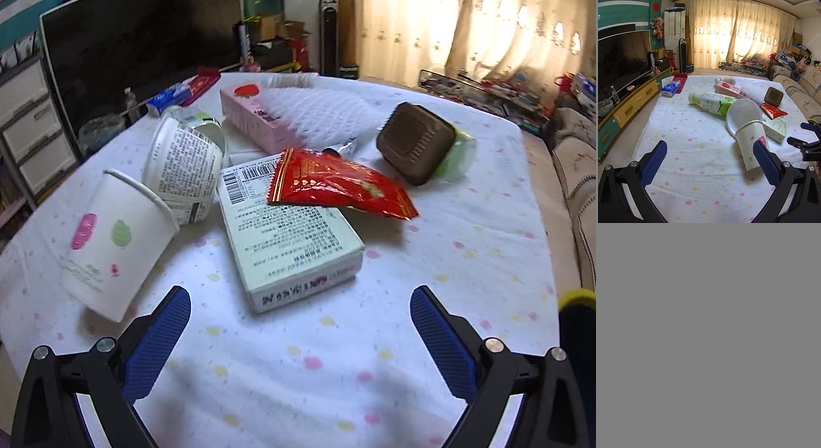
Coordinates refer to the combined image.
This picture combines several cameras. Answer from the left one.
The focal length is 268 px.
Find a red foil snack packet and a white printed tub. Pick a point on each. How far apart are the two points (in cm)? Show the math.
Red foil snack packet: at (341, 187), depth: about 18.3 cm
White printed tub: at (183, 166), depth: about 16.2 cm
Gap in the image plane: about 10.6 cm
Depth gap = 18.3 - 16.2 = 2.1 cm
Straight-line distance = sqrt(gap in the image plane^2 + depth gap^2) = sqrt(10.6^2 + 2.1^2) = 10.8 cm
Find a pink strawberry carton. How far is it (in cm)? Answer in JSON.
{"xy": [249, 116], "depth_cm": 26.8}
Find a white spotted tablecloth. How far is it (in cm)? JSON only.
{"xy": [346, 385], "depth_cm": 12.2}
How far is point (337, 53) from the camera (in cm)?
216.6
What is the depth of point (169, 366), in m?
0.128
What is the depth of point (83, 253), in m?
0.117
